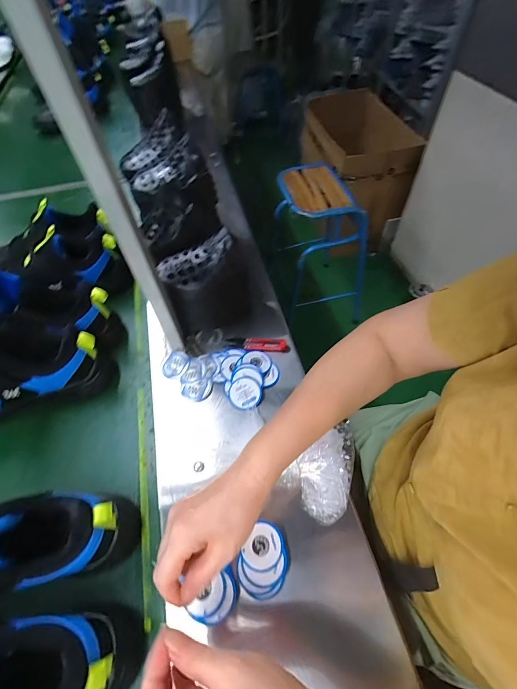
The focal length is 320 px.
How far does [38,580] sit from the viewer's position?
13.19 inches

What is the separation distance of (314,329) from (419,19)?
55.67 inches

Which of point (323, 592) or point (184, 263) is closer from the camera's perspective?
point (184, 263)

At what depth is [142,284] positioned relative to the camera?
0.41 meters

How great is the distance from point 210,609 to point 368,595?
0.46 metres

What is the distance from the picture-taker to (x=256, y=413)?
0.47m

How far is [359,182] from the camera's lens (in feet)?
4.87

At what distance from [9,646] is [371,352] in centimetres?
42.7

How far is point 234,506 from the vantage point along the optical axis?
10.94 inches

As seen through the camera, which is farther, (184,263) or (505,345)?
(184,263)

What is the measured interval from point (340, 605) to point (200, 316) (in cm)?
61.9

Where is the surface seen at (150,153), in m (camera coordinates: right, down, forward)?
(-0.195, -0.344, 0.582)

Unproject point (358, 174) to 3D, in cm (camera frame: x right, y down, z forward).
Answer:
(47.3, -80.3, 152.6)

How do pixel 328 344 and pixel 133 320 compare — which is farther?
pixel 328 344

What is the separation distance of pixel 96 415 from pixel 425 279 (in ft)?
5.13

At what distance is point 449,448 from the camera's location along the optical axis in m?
0.29

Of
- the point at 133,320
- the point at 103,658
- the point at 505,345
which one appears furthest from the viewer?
the point at 133,320

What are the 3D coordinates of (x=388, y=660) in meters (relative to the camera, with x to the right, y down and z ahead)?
(0.149, 0.364, 0.372)

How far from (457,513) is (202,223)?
51.2 cm

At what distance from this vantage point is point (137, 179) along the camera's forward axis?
54.8 centimetres

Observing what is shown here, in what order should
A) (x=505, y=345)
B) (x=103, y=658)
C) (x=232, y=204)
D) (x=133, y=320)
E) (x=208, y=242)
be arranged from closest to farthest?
(x=505, y=345) → (x=103, y=658) → (x=208, y=242) → (x=133, y=320) → (x=232, y=204)

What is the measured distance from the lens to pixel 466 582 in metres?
0.25

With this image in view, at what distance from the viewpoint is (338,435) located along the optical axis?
41.7 centimetres
